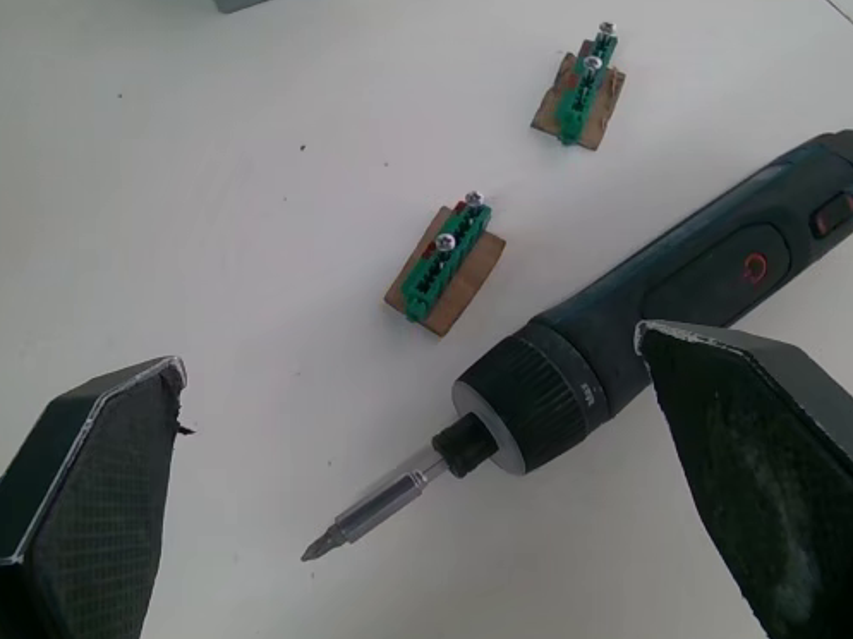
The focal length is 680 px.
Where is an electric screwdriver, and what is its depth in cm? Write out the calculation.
Location: (558, 378)
Edge pixels: (558, 304), (629, 399)
Size in the image = √((629 − 558)² + (399 − 304)²) = 119 px
True size ≈ 3.3 cm
Depth = focal length × true size / size in the image = 680 × 3.3 / 119 = 18.9 cm
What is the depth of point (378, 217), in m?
0.25
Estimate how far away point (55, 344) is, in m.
0.23
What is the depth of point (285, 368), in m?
0.23
